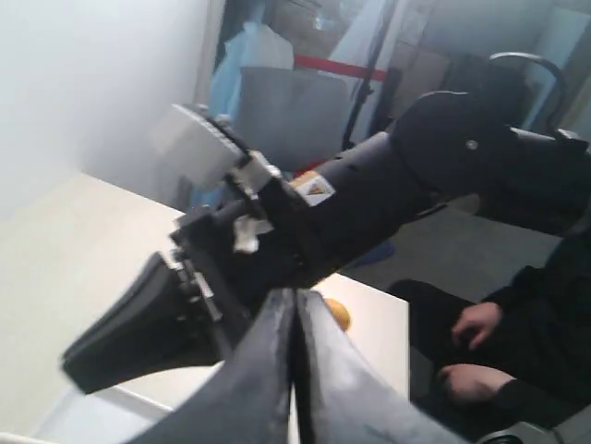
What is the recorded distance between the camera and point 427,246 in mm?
2329

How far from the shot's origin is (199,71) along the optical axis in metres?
1.28

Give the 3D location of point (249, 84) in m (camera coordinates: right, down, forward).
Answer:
(-0.145, -0.384, 1.501)

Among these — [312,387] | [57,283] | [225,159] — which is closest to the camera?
[312,387]

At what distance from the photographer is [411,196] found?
266 mm

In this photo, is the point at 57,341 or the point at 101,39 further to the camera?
the point at 101,39

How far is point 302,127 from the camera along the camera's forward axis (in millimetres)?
1598

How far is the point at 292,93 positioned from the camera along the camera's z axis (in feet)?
5.13

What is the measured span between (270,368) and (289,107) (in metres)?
1.53

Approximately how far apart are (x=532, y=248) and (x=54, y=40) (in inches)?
101.64

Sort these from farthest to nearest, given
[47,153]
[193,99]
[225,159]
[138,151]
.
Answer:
1. [193,99]
2. [138,151]
3. [47,153]
4. [225,159]

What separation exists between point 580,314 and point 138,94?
0.98 m

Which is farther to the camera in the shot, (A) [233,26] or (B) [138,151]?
(A) [233,26]

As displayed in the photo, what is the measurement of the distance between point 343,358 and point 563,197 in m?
0.25

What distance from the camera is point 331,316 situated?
0.10 metres

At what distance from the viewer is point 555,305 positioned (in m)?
0.91

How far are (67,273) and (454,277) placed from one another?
1.84m

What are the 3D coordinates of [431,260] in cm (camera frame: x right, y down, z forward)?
(67.1, 28.7, 222.0)

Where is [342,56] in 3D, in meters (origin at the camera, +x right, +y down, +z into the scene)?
(0.185, -0.552, 1.744)

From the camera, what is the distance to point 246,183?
231 mm

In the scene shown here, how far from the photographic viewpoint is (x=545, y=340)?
0.87 metres

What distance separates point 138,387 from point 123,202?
1.354 ft
